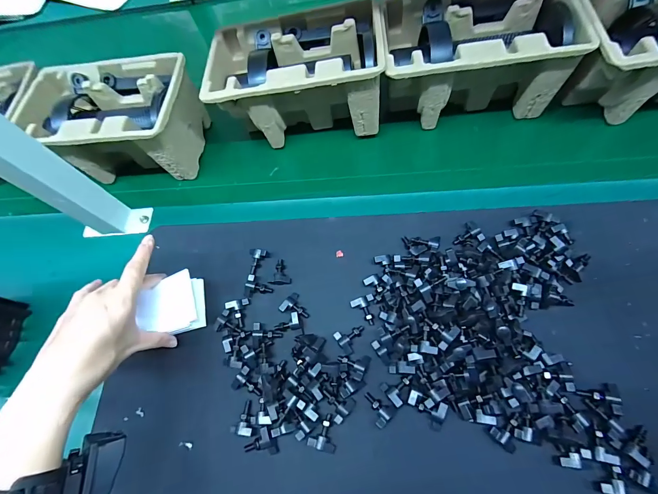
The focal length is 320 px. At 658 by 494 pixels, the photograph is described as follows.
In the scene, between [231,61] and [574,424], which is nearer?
[574,424]

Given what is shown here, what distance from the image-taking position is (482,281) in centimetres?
32.3

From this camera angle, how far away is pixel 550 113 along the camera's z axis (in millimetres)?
443

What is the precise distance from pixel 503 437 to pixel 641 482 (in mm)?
104

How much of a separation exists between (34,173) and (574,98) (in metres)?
0.647

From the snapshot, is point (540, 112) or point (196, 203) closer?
point (540, 112)

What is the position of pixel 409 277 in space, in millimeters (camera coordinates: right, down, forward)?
(86, 33, 342)

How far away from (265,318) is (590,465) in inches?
12.91

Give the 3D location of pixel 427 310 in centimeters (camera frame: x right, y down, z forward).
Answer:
(10.0, 6.5, 32.6)

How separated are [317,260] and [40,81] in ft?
1.535

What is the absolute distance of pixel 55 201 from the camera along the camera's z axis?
1.233 ft

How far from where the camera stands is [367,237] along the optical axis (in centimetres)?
39.4

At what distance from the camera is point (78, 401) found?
0.244m

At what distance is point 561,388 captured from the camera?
0.294m

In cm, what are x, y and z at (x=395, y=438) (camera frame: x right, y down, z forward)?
(6.8, 19.6, 32.9)

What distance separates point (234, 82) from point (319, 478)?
1.479ft

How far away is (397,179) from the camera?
55.1cm

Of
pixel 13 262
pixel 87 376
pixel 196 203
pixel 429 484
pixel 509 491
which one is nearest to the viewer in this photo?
pixel 87 376

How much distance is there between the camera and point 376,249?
38.3 cm

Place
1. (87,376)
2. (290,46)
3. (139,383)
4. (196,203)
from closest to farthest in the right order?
(87,376) → (139,383) → (290,46) → (196,203)

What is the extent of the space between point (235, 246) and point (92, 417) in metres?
0.242

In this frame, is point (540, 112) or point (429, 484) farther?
point (540, 112)

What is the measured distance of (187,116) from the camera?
1.481 feet
